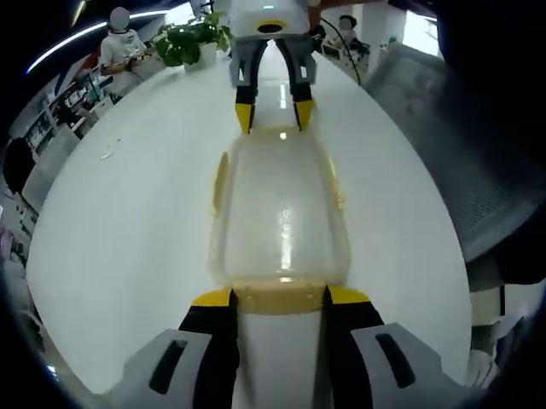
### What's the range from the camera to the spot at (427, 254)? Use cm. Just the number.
12.7

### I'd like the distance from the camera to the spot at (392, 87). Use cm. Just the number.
28.0

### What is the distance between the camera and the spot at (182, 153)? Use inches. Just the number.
8.5

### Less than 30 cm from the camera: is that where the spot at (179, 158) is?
yes

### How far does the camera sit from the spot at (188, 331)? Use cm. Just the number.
5.8

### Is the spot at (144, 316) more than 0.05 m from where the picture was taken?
yes

